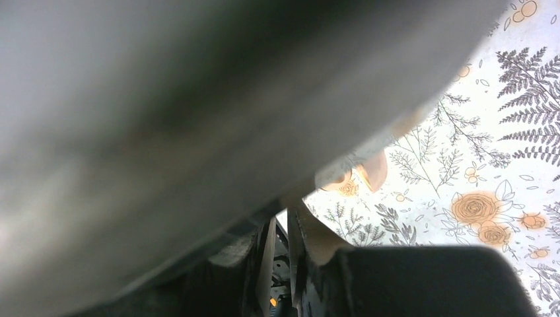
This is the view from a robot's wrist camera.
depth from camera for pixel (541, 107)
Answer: It's about 9.9 inches away.
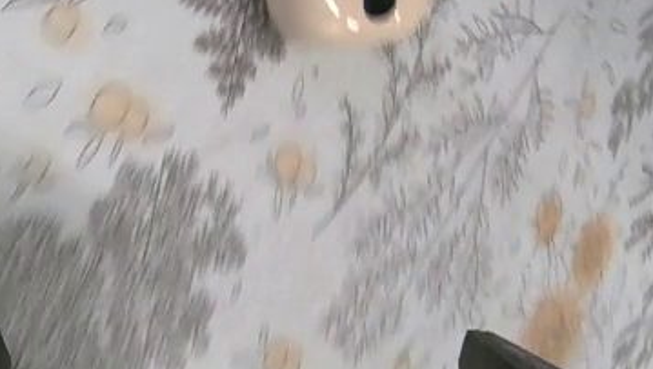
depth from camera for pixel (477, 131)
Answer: It's about 11.4 inches away.
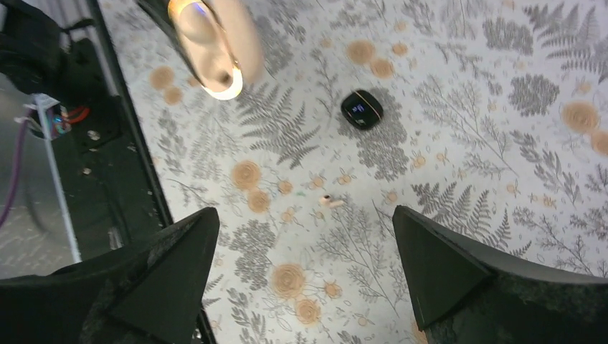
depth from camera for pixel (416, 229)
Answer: It's about 4.7 inches away.
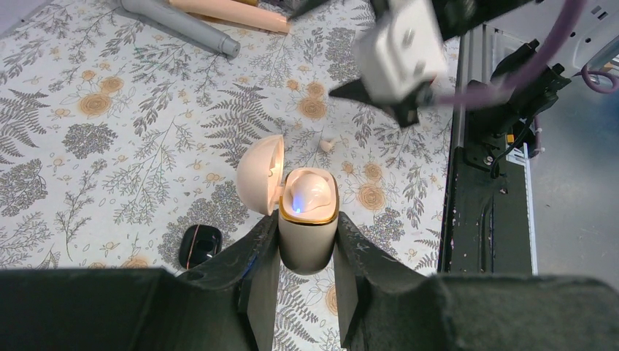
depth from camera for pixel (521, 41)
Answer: It's about 27.9 inches away.
